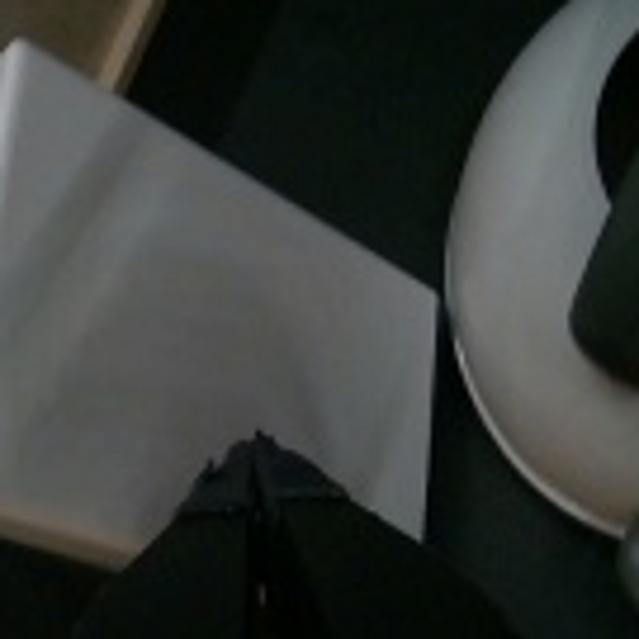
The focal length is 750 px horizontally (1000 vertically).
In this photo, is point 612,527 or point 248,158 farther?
point 248,158

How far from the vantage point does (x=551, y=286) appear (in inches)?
8.13

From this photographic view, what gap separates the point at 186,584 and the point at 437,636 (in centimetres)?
3.1

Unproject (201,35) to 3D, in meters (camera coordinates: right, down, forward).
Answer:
(-0.050, -0.090, 0.317)

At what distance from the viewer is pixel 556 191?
0.684 ft

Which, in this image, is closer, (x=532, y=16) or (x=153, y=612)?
(x=153, y=612)

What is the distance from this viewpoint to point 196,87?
309mm

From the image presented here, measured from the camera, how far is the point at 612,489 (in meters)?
0.208

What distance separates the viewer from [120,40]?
0.316 meters

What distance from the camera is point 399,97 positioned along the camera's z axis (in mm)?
283

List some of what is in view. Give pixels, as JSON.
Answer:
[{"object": "white knife block", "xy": [134, 310]}, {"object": "white kettle", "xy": [627, 215]}]

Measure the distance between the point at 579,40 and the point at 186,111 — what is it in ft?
0.500

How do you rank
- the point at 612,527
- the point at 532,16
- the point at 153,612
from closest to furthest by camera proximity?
the point at 153,612
the point at 612,527
the point at 532,16

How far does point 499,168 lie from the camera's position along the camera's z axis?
223 millimetres

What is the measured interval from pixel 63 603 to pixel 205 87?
16.4 cm

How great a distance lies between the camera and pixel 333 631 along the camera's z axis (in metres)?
0.083

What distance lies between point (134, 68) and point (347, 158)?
0.104 meters

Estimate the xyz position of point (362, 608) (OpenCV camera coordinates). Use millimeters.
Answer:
(5, 25, 86)
